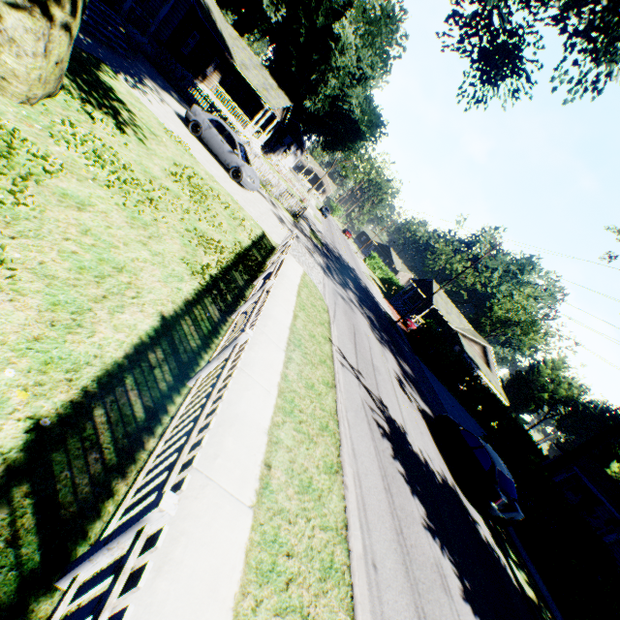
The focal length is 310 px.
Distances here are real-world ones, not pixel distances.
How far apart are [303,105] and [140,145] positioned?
105ft

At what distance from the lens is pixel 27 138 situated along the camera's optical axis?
214 inches

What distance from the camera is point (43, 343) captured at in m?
3.39

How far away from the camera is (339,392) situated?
8945 mm

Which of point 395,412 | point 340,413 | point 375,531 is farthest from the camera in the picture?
point 395,412

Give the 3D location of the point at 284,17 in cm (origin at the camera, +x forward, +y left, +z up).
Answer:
(3416, 283, 3218)

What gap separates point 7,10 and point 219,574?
915 centimetres

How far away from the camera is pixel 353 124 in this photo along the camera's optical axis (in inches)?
1523

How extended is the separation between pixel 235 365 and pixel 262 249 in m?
9.17

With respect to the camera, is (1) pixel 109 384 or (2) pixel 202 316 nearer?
(1) pixel 109 384

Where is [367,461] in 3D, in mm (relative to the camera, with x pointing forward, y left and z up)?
(7488, -1392, -3662)

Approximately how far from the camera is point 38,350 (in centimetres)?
331

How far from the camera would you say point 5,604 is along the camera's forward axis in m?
2.08

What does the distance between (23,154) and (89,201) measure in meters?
1.07

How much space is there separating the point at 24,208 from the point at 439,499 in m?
11.9

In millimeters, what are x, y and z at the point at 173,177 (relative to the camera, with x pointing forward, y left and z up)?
(9930, 4360, 4236)

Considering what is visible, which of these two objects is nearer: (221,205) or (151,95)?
(221,205)

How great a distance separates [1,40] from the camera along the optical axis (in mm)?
5355

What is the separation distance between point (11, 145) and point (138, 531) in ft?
20.3

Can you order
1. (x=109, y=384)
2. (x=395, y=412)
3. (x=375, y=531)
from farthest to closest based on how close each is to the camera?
(x=395, y=412) > (x=375, y=531) > (x=109, y=384)

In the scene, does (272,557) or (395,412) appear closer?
(272,557)

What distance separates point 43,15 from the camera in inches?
223

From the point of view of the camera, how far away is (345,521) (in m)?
5.20
